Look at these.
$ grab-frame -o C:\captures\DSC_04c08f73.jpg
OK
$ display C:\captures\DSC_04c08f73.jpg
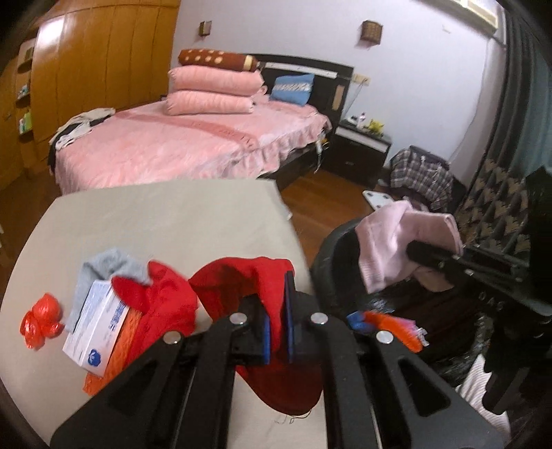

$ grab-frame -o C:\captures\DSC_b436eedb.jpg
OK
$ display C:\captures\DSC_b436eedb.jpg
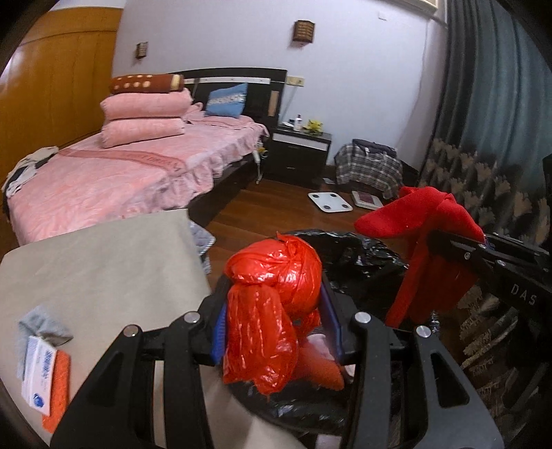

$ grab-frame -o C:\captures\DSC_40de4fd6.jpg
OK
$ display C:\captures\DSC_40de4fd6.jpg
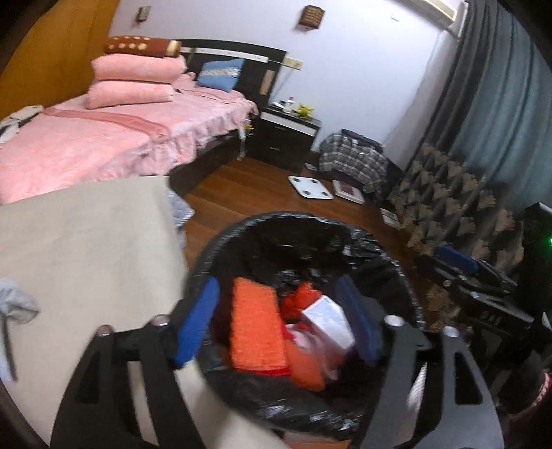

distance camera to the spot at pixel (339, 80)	154 cm
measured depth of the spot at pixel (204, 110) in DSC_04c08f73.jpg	115 cm
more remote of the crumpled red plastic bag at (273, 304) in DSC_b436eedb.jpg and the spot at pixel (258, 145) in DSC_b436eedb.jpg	The spot at pixel (258, 145) in DSC_b436eedb.jpg
